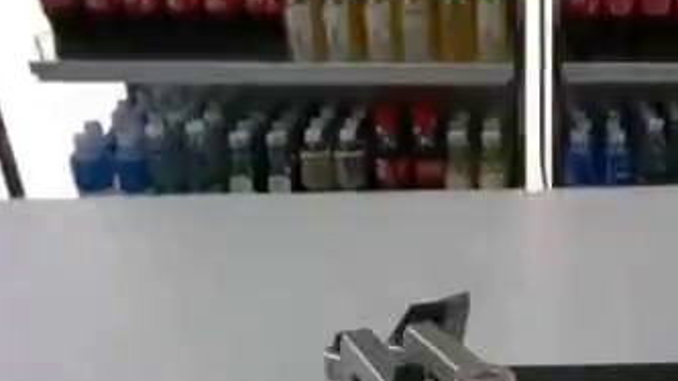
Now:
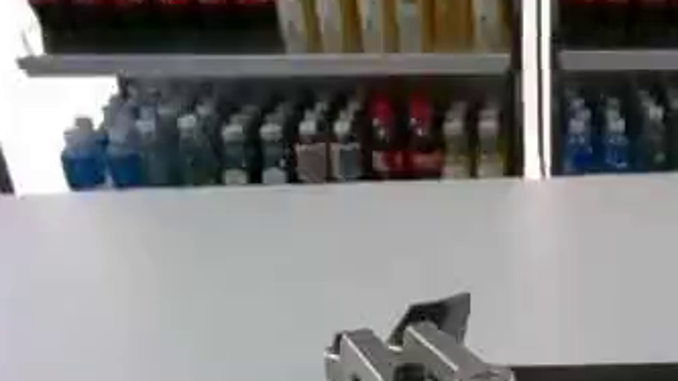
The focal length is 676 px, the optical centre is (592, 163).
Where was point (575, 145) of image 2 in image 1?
[576, 156]
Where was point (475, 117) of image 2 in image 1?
[478, 126]
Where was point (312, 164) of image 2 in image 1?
[316, 171]
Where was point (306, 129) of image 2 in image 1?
[311, 136]
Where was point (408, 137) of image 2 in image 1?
[411, 145]
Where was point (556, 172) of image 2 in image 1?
[558, 183]
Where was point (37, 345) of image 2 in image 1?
[55, 346]
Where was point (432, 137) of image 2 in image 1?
[435, 146]
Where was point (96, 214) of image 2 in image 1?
[101, 219]
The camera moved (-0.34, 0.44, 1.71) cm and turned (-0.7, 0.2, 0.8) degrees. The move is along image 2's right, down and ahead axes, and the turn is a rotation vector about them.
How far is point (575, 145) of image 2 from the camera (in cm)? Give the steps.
Match in image 1: (576, 156)
Lens distortion: small
Without the rotation = (576, 156) rotated by (0.7, -0.2, -0.8) degrees = (573, 148)
Disparity in y = 148 − 145 = 3 px, too small to triangulate
Depth by eye ≈ 138.6 cm
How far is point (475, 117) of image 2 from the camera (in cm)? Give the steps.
Match in image 1: (478, 126)
Lens distortion: small
Without the rotation = (478, 126) rotated by (0.7, -0.2, -0.8) degrees = (475, 119)
Disparity in y = 119 − 117 = 2 px, too small to triangulate
Depth by eye ≈ 146.4 cm
